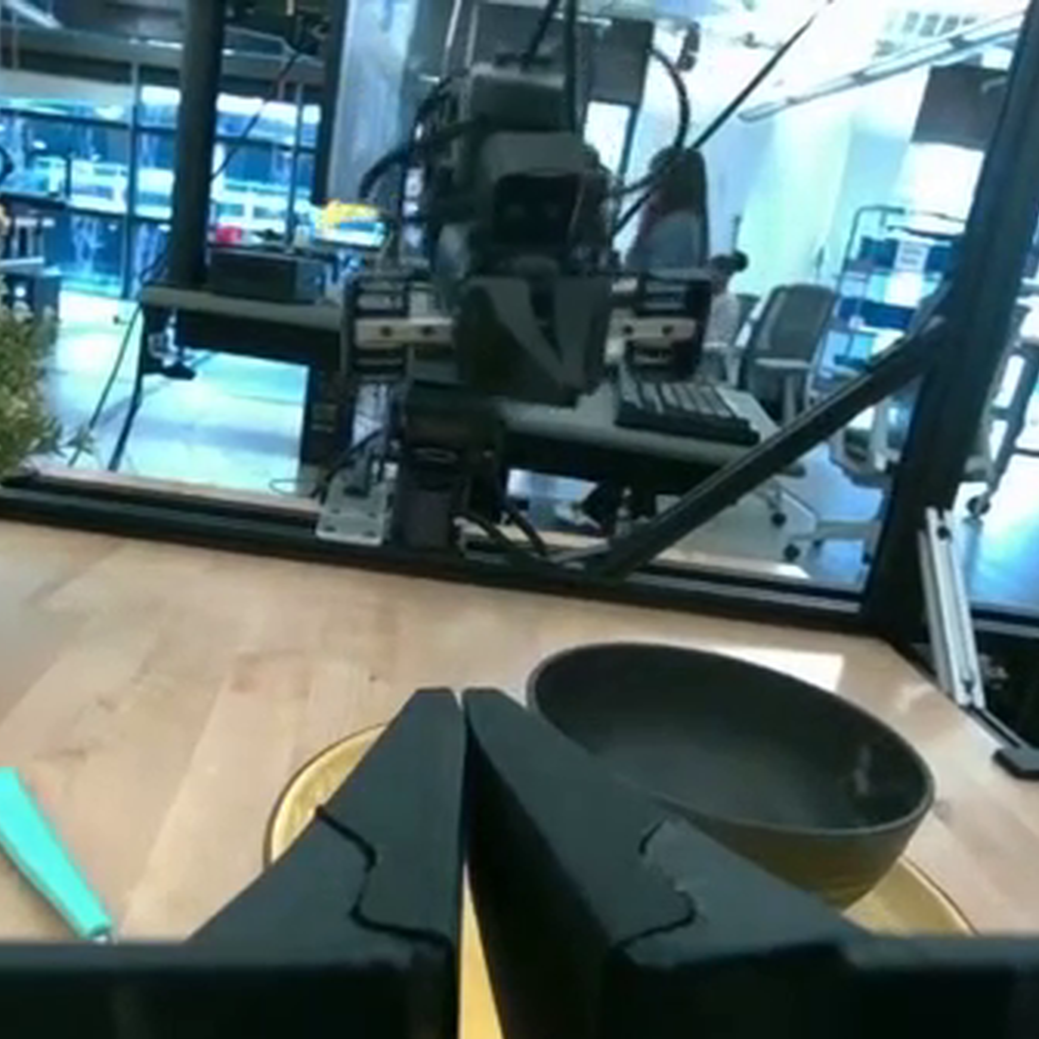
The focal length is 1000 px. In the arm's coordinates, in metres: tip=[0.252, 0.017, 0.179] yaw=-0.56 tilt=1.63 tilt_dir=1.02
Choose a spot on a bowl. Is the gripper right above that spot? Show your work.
Bowl: at (740, 743)
Where the gripper would land: below the image
Error right in the image ≈ 0.161 m
Error up in the image ≈ 0.287 m
Image right, in the arm's axes = (cos(yaw), sin(yaw)) = (cos(-0.56), sin(-0.56)) = (0.847, -0.531)
Image up, in the arm's axes = (-sin(yaw), cos(yaw)) = (0.531, 0.847)
Move = error right × image right + error up × image up = 0.161 × (0.847, -0.531) + 0.287 × (0.531, 0.847) = (0.289, 0.158) m
Target = tip + move = (0.252, 0.017) + (0.289, 0.158) = (0.541, 0.175) m
Distance to move = √(0.289² + 0.158²) = 0.329 m
Lined up (within 0.02 m)? 0.329 ≥ 0.02, so no
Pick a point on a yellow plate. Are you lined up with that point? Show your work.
Yellow plate: at (904, 910)
Where the gripper would land: below the image
Error right in the image ≈ 0.220 m
Error up in the image ≈ 0.240 m
Image right, in the arm's axes = (cos(yaw), sin(yaw)) = (cos(-0.56), sin(-0.56)) = (0.847, -0.531)
Image up, in the arm's axes = (-sin(yaw), cos(yaw)) = (0.531, 0.847)
Move = error right × image right + error up × image up = 0.220 × (0.847, -0.531) + 0.240 × (0.531, 0.847) = (0.314, 0.086) m
Target = tip + move = (0.252, 0.017) + (0.314, 0.086) = (0.566, 0.103) m
Distance to move = √(0.314² + 0.086²) = 0.326 m
Lined up (within 0.02 m)? 0.326 ≥ 0.02, so no
